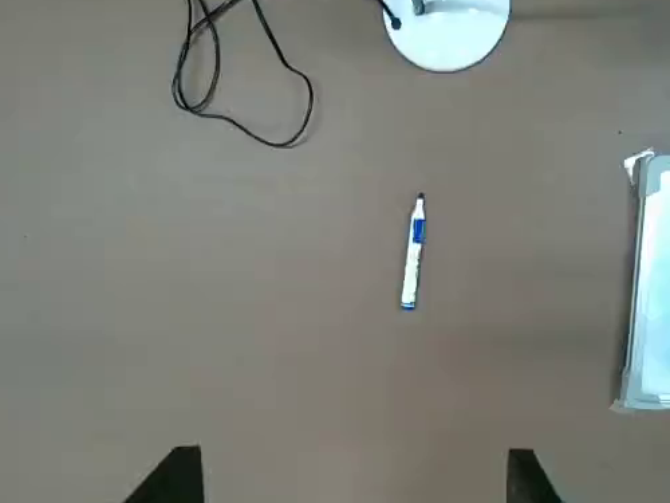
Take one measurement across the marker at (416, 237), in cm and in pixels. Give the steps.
Physical span ≈ 13.8 cm
Edges: (408, 309), (421, 193)
Span in pixels = √((421 − 408)² + (309 − 193)²) = 117 px
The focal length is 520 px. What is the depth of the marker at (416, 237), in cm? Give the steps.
Depth = focal length × physical span ÷ span in pixels = 520 × 13.8 ÷ 117 = 61.3 cm
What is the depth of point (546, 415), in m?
0.640
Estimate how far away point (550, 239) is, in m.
0.611
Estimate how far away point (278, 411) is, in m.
0.654
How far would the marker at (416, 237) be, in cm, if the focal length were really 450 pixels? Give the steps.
Depth = focal length × physical span ÷ span in pixels = 450 × 13.8 ÷ 117 = 53.1 cm
